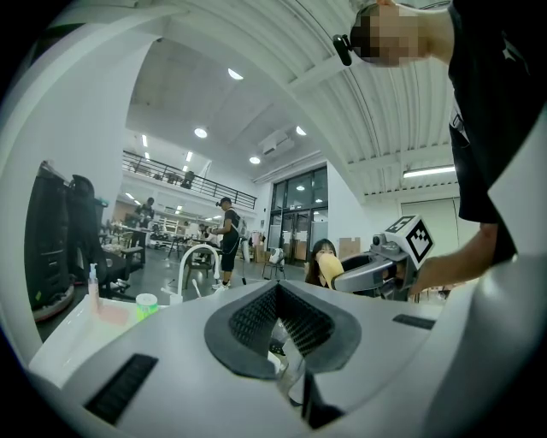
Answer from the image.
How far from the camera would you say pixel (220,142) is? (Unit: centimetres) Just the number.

599

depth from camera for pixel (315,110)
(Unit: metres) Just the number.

1.33

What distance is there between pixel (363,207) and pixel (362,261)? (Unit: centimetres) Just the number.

432

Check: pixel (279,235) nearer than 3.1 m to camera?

no

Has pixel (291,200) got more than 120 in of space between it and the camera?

yes

